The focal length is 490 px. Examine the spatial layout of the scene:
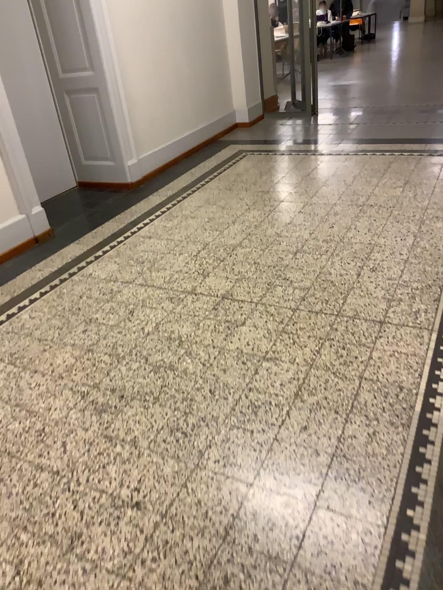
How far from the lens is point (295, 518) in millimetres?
1412

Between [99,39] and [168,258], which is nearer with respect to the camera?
[168,258]

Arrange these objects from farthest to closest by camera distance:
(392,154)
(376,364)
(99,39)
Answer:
(392,154), (99,39), (376,364)

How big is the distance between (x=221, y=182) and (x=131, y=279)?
179 cm

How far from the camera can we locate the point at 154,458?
1.67 m

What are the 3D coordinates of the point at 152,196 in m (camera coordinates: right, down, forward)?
(-0.59, -0.80, 4.23)

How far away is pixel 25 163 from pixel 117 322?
2218 mm

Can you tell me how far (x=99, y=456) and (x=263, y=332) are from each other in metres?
0.92

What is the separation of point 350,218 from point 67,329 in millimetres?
1975

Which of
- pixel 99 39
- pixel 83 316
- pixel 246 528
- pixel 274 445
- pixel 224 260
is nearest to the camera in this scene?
pixel 246 528

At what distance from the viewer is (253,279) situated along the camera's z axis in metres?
2.71

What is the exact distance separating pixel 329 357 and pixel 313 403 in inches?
11.3

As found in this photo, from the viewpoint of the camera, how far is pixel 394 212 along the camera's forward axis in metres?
3.33

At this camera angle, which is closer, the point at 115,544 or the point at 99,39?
the point at 115,544

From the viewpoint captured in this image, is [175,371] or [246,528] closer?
[246,528]

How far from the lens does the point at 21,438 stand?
1.83 meters

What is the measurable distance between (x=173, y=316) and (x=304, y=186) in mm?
2030

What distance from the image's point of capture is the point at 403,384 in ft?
6.03

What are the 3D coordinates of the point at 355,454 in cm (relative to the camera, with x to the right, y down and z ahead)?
(44, 54, 159)

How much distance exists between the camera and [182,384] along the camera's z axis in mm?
1997

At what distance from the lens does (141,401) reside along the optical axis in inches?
76.3

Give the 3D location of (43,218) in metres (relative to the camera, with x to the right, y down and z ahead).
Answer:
(-1.32, -0.52, 3.67)

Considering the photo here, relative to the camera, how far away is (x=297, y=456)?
5.28 feet
